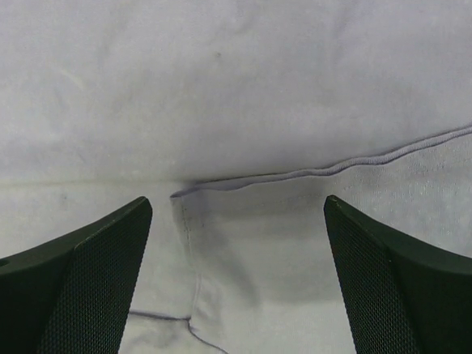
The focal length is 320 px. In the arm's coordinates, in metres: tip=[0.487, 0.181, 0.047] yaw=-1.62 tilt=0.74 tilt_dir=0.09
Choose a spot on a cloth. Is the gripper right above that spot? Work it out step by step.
Cloth: at (268, 296)
Spot straight below the gripper: (243, 190)
Gap right in the image ≈ 0.014 m
Gap up in the image ≈ -0.064 m
Image right, in the arm's axes = (cos(yaw), sin(yaw)) = (cos(-1.62), sin(-1.62)) = (-0.049, -0.999)
Image up, in the arm's axes = (-sin(yaw), cos(yaw)) = (0.999, -0.049)
Move = gap right × image right + gap up × image up = 0.014 × (-0.049, -0.999) + (-0.064) × (0.999, -0.049) = (-0.065, -0.011) m
New position = tip + move = (0.487, 0.181) + (-0.065, -0.011) = (0.422, 0.170) m
Length of the move = √((-0.065)² + (-0.011)²) = 0.066 m
Lined up (within 0.02 m)? 0.066 ≥ 0.02, so no
